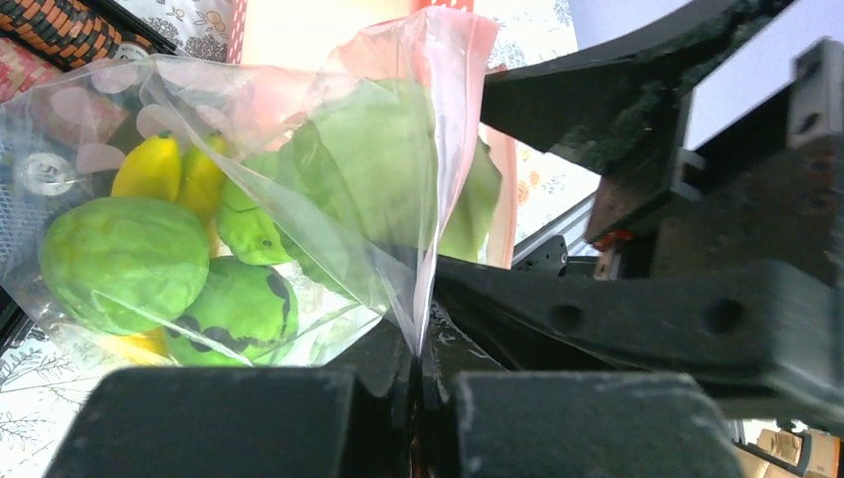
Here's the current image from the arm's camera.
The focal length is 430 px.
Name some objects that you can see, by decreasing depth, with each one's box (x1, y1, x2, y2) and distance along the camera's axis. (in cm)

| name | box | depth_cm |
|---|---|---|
| pink plastic basket | [226, 0, 247, 64] | 34.7 |
| green mango | [165, 256, 299, 366] | 21.8 |

